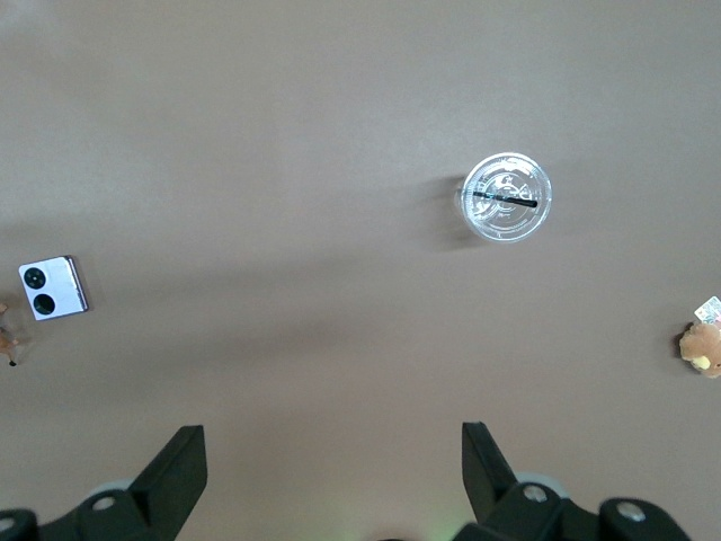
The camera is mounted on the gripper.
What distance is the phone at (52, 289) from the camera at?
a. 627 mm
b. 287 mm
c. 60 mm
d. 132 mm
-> a.
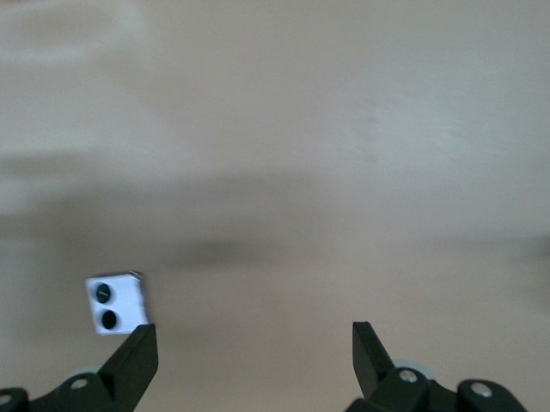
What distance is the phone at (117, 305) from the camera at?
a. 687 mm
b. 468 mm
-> b.
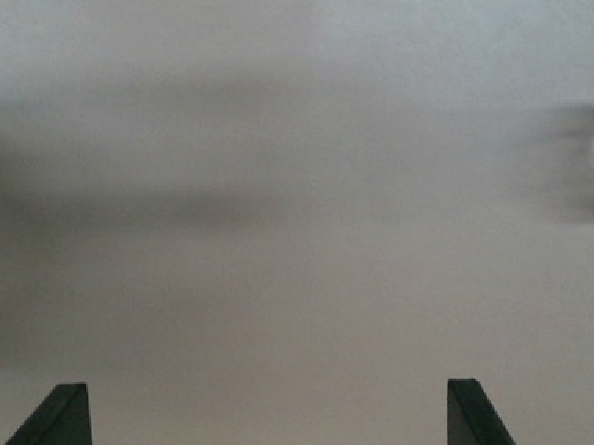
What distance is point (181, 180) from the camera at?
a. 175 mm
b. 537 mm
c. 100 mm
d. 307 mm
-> b.
